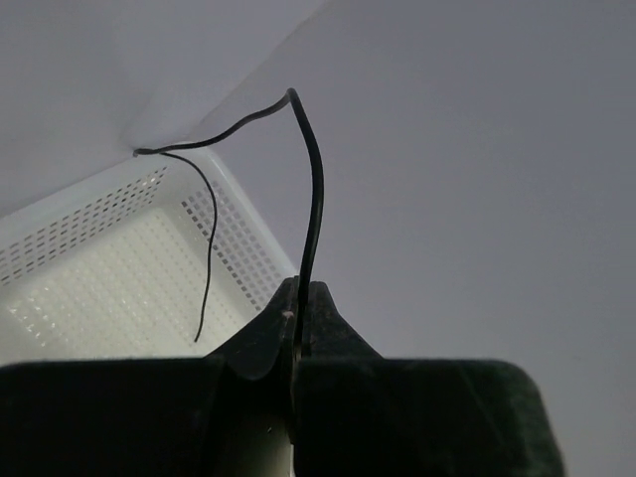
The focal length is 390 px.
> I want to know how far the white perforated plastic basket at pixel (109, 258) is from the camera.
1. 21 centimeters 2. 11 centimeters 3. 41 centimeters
3
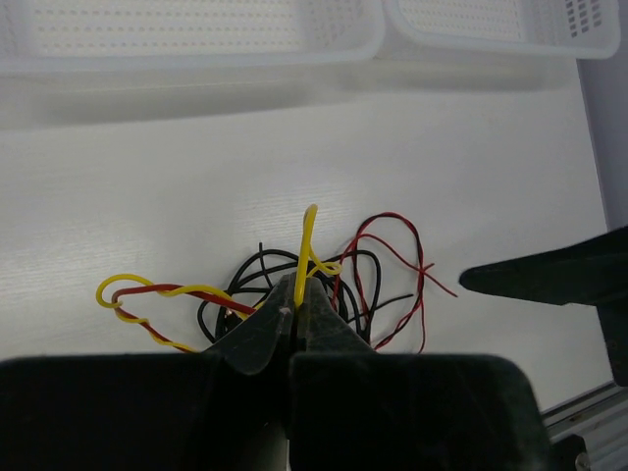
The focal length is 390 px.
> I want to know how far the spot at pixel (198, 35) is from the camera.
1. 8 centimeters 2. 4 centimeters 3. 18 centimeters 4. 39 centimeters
4
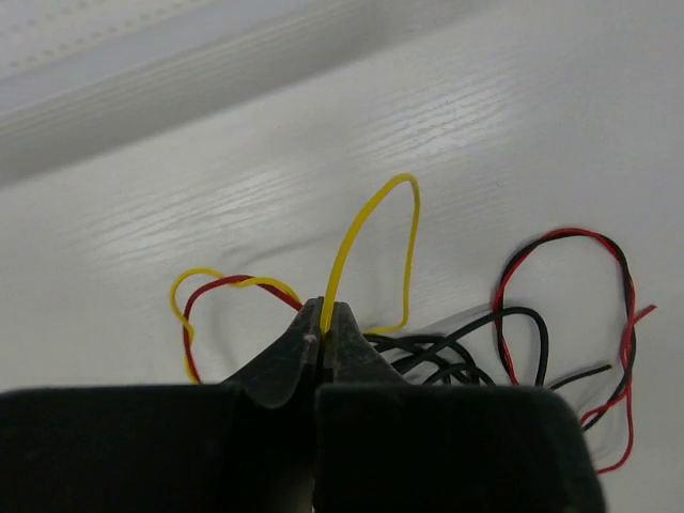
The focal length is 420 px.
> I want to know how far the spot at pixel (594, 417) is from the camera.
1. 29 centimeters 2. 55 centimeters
1
